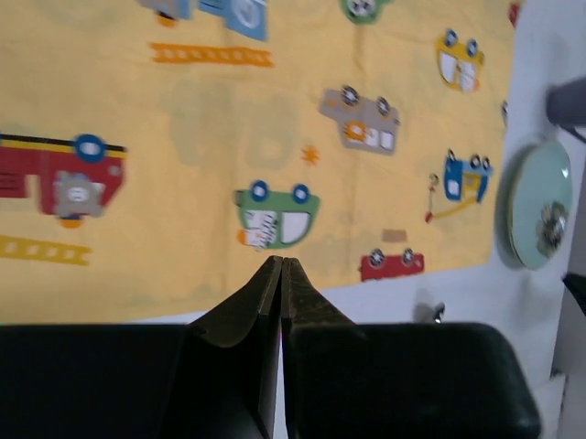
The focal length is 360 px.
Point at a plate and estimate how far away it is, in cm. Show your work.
Position in the image: (540, 201)
Edge pixels: (524, 264), (555, 141)
Size in pixels = √((555 - 524)² + (264 - 141)²) = 127 px
Real size ≈ 20.9 cm
Distance from the camera = focal length × real size / size in pixels = 360 × 20.9 / 127 = 59.2 cm
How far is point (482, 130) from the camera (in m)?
0.461
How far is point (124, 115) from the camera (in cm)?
23.6
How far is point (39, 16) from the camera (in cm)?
20.6
